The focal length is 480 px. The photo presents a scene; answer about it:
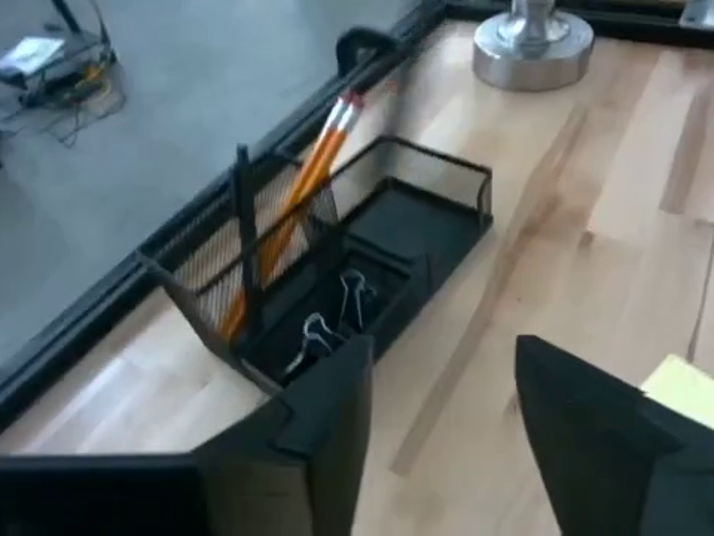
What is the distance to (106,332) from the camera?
346mm

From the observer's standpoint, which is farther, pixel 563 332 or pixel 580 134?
pixel 580 134

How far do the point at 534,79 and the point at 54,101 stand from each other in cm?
298.4

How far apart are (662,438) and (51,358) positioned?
358mm

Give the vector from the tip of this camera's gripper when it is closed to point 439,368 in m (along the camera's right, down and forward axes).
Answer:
(0.030, 0.041, 0.181)

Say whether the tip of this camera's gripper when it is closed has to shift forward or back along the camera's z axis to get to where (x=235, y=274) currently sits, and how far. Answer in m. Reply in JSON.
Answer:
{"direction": "forward", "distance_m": 0.163}

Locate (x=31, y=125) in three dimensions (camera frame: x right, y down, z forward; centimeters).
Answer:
(-169.0, -74.2, 267.3)

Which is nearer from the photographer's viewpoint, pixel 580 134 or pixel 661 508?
pixel 661 508

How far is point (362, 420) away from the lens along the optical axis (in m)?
0.089

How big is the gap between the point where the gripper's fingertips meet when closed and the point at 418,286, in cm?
20.4

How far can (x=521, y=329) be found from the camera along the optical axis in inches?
11.75

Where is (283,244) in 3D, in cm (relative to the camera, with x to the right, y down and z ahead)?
(-4.4, -1.4, 29.7)

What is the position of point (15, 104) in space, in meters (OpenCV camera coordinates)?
(-1.755, -0.841, 2.651)

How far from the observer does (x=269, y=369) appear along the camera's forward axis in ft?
0.923

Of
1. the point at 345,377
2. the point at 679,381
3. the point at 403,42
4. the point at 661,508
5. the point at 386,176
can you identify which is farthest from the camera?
the point at 403,42

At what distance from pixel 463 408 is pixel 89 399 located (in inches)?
8.91

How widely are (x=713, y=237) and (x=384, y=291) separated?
24.4 cm

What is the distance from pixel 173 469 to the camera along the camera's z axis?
3.5 cm

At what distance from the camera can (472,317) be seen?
31.1cm

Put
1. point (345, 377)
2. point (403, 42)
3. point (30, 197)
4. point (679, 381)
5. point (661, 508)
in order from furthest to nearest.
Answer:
point (30, 197)
point (403, 42)
point (679, 381)
point (345, 377)
point (661, 508)

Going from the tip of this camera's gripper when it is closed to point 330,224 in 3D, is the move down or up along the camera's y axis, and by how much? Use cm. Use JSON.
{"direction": "up", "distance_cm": 4.9}

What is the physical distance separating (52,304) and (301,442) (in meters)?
1.940

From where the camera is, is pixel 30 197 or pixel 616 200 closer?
pixel 616 200

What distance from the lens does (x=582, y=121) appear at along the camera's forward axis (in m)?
0.438

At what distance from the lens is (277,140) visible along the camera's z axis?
46.4cm

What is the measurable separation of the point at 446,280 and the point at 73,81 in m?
3.157

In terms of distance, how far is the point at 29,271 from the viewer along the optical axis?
6.073ft
